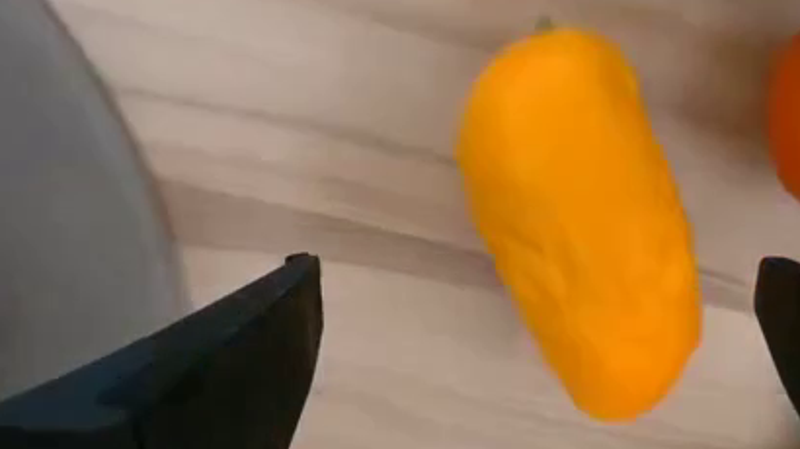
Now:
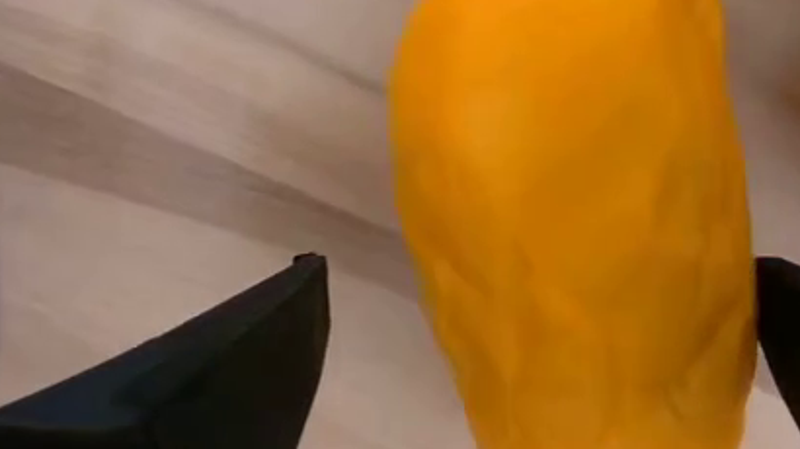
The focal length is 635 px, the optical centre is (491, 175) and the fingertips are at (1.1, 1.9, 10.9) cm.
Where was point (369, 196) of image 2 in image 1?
[428, 222]
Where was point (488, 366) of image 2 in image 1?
[547, 294]
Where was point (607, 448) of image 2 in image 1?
[622, 324]
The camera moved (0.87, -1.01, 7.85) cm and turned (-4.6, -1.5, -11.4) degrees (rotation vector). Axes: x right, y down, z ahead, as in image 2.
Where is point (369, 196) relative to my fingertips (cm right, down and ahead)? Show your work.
Same point in image 1: (428, 222)
Lens distortion: small
With the camera's turn undone = (428, 222) rotated by (4.6, 1.5, 11.4) degrees = (442, 160)
Disparity in x = 442 − 369 = 73 px
Pixels from centre = 442 − 491 = -49 px
Depth = (focal length × move right − pixels from centre × move ahead) ÷ disparity = (635 × 0.87 − (-49) × 7.85) ÷ 73 = (552.45 − (-384.65)) ÷ 73 = 937.1 ÷ 73 = 12.8 cm
Right of the camera = (x − centre x) × depth ÷ focal length = (369 − 491) × 12.8 ÷ 635 = -2.5 cm
Down from the camera = (y − centre y) × depth ÷ focal length = (196 − 175) × 12.8 ÷ 635 = 0.4 cm
From the fingertips = (right, down, depth) − fingertips = (-2.5, 0.4, 12.8) − (1.1, 1.9, 10.9) = (-3.6, -1.5, 1.9) cm
If I closed now, would that point be between the fingertips? no
